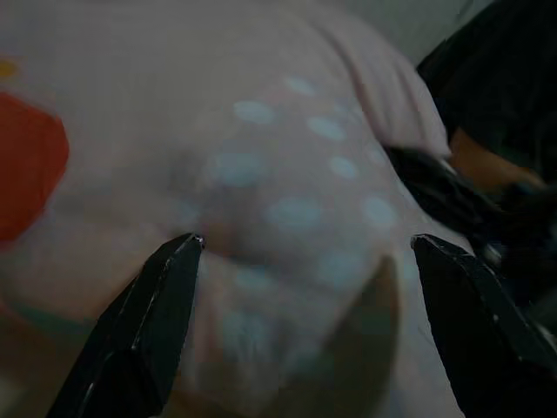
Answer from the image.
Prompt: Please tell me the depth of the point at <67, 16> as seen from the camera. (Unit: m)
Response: It's roughly 0.137 m from the lens.

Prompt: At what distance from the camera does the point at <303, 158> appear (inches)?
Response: The depth is 5.1 in.

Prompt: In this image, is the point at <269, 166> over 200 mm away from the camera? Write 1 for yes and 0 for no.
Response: 0

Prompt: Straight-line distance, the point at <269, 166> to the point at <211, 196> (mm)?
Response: Approximately 22 mm.

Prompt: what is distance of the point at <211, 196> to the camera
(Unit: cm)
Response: 11.7 cm from the camera.

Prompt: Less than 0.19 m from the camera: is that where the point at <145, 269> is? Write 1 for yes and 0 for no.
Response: 1

